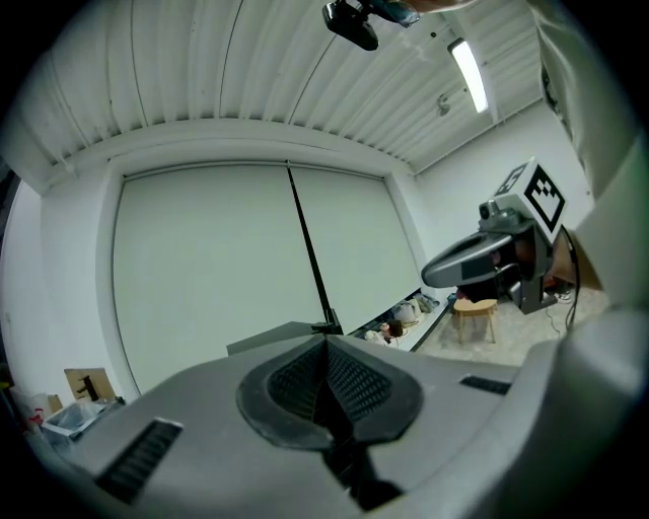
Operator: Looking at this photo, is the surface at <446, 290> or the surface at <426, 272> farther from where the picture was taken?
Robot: surface at <446, 290>
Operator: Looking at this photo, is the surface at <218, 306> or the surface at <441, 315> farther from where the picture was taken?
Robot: surface at <441, 315>
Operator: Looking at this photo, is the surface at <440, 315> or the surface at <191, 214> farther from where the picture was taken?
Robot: surface at <440, 315>
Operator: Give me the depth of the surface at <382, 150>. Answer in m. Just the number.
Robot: 2.18
